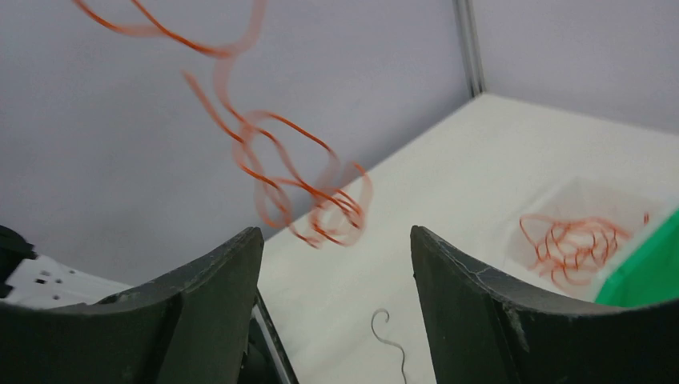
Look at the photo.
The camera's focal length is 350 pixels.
Q1. Estimate the camera's range to the table at (480, 160).
A1. 67.9 cm

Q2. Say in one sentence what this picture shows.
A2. Blurry orange bands or strings hang in front of two dark gripper fingers above a white table, with more orange strands in a clear container to the right.

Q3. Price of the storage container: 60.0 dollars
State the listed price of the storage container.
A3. 60.0 dollars

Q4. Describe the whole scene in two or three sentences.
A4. A pale table is enclosed by plain grey panels, with two dark gripper fingers reaching in from the bottom of the view. Tangled orange strands blur across the upper left, and a single thin strand lies on the table. To the right, a clear container holds more orange strands next to a bright green object.

Q5. What is the distance between the camera and the spot at (230, 94)?
A5. 63.8 cm

Q6. Has the wall at (121, 120) got more than 30 cm of space between it and the camera?
A6. Yes

Q7. the spot at (146, 348) further than 4 cm from cam
A7. Yes

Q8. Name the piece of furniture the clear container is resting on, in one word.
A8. Table

